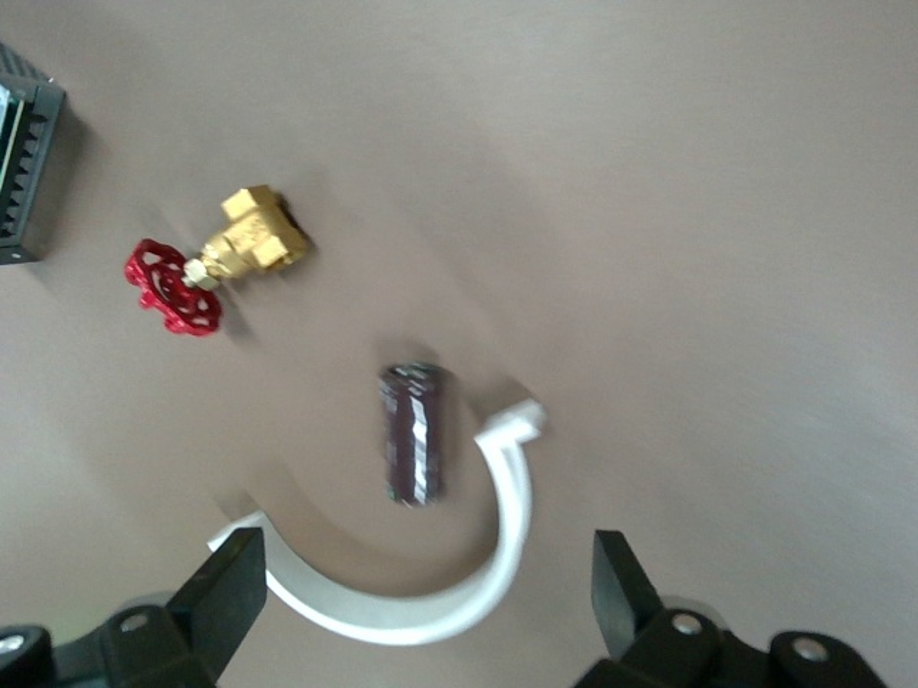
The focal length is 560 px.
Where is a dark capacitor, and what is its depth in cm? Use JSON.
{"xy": [410, 433], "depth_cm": 25.4}
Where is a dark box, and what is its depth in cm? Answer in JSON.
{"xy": [22, 172], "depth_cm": 27.4}
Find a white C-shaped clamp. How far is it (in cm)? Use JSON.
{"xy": [492, 585], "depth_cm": 26.4}
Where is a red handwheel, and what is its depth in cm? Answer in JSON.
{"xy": [190, 304], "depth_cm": 26.1}
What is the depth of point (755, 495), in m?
0.245
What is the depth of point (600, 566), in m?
0.139
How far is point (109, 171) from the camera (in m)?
0.284
